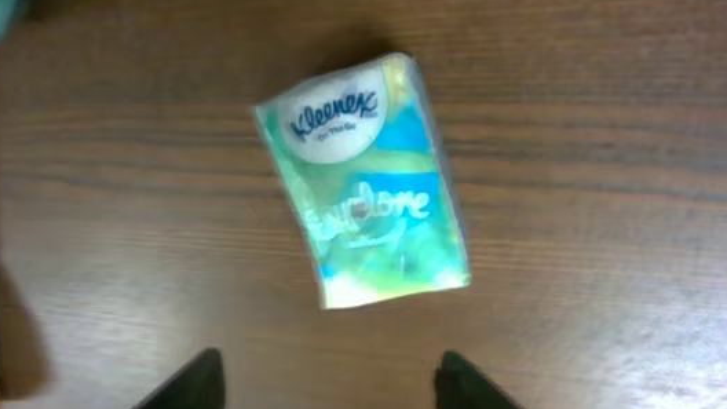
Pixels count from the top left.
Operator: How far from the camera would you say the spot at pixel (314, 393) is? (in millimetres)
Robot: Approximately 205 mm.
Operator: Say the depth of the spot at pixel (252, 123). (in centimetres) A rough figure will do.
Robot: Approximately 18 cm.
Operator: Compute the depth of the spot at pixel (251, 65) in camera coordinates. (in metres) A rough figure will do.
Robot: Approximately 0.17 m.
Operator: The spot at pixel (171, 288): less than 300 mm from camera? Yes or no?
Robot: Yes.
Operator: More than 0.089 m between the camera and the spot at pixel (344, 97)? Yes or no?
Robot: Yes.
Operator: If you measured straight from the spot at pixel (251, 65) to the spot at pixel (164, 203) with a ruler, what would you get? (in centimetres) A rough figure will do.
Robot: Approximately 7 cm.
